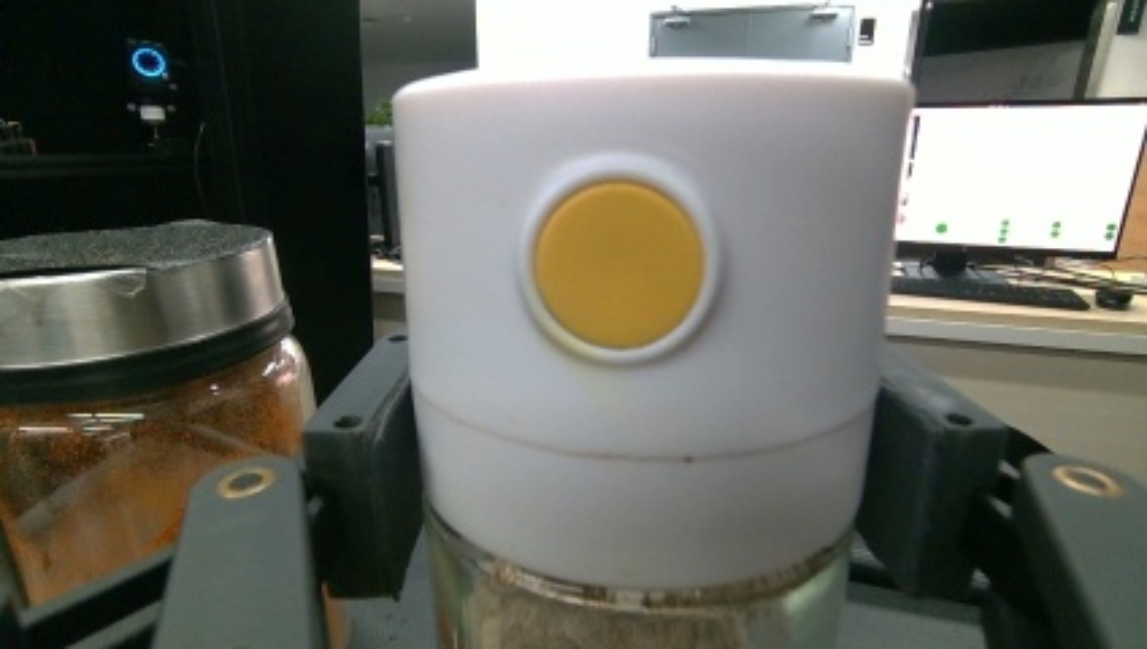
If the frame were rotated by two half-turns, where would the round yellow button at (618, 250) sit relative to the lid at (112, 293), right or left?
Right

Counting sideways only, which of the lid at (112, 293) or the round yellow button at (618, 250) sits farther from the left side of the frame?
The round yellow button

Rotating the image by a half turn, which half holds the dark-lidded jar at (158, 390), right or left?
Right

